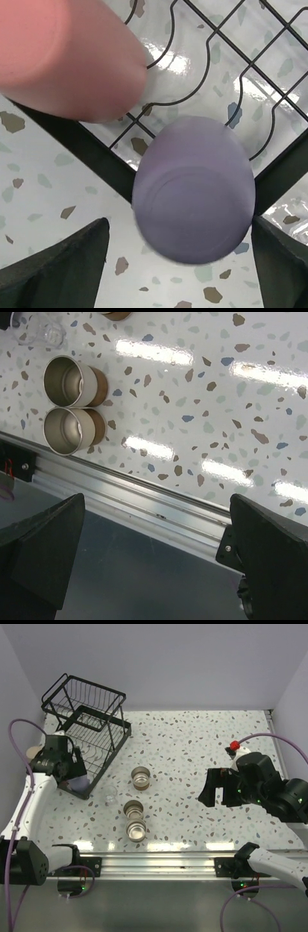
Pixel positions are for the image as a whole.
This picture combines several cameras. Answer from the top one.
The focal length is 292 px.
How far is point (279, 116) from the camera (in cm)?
24.7
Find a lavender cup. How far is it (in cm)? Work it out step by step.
Location: (194, 188)
Edges: (134, 181), (255, 199)
Size in pixels = sqrt((255 - 134)^2 + (199 - 181)^2) = 122 px
Actual size ≈ 5.6 cm
Depth = focal length * actual size / size in pixels = 292 * 5.6 / 122 = 13.4 cm
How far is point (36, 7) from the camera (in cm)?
10.8
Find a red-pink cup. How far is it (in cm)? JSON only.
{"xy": [44, 53], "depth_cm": 11.2}
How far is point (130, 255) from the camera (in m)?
0.278
